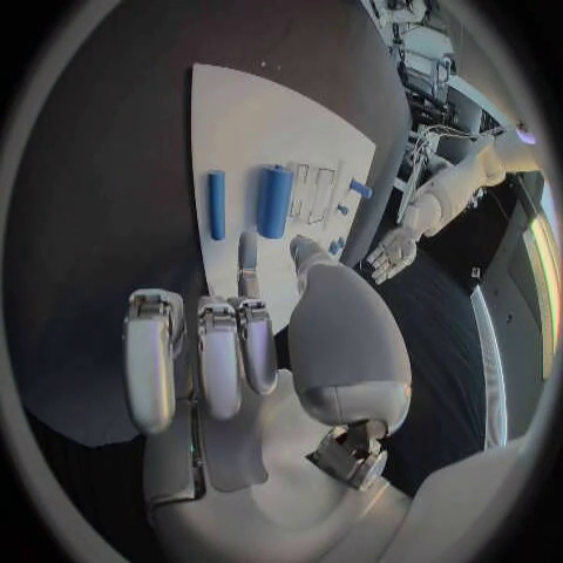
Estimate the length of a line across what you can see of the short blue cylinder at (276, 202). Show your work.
Actual span ~ 3.0 cm
Opposite edges: (260, 200), (289, 204)
Span in pixels = sqrt((289 - 260)**2 + (204 - 200)**2) = 29 px
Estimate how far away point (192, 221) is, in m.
0.13
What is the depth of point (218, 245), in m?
0.16
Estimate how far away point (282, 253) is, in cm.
24.3
